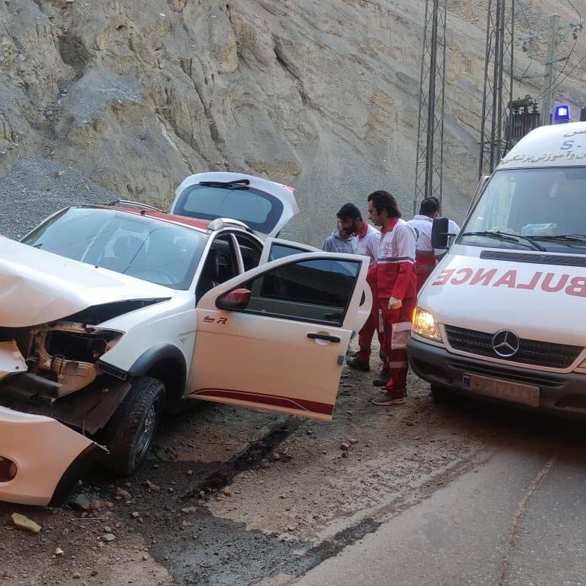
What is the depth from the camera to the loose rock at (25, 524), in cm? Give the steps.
Edges: (10, 516), (41, 530)
Actual size parallel to the image plane ≈ 18.1 cm
Size in pixels = √((41 - 10)² + (530 - 516)²) = 34 px
Focal length ≈ 720 px
Depth = focal length · actual size / size in pixels = 720 · 18.1 / 34 = 383.3 cm
